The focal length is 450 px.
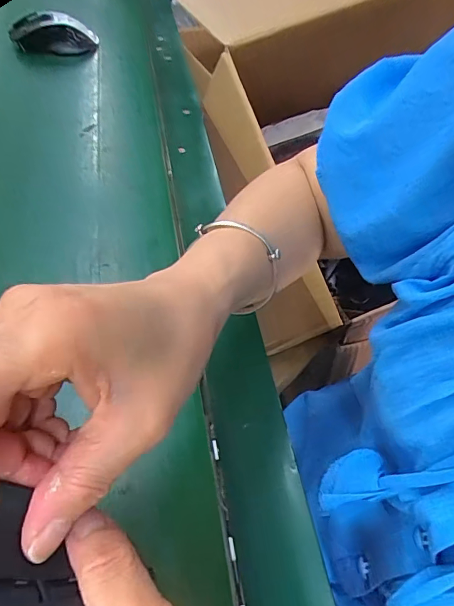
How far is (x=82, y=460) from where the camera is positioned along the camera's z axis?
5.88 inches

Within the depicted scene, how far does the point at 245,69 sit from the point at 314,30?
96 millimetres

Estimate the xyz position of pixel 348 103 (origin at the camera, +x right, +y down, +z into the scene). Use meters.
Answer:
(0.073, -0.120, 0.271)

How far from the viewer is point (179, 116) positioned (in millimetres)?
550

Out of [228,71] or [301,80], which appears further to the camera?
[301,80]

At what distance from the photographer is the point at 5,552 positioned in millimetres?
142

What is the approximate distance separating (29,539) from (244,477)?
0.167 metres

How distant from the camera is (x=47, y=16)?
0.597 meters

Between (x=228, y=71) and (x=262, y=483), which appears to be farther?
(x=228, y=71)

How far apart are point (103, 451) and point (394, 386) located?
15.7 cm

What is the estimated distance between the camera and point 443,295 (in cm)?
20.9

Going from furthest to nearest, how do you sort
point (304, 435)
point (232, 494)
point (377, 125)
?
point (304, 435)
point (232, 494)
point (377, 125)

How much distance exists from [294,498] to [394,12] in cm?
61.1

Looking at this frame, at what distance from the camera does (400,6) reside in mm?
582

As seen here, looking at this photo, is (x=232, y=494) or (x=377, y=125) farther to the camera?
(x=232, y=494)

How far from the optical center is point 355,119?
0.866ft

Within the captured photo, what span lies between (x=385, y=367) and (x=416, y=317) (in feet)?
0.122

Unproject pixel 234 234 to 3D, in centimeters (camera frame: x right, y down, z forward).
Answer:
(0.4, -3.9, 25.4)

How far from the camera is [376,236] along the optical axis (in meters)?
0.251

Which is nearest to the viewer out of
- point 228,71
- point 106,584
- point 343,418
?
point 106,584

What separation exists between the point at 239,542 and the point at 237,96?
0.450 meters

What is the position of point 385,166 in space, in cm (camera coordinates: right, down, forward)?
(8.6, -7.4, 24.5)

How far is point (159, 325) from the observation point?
159 mm
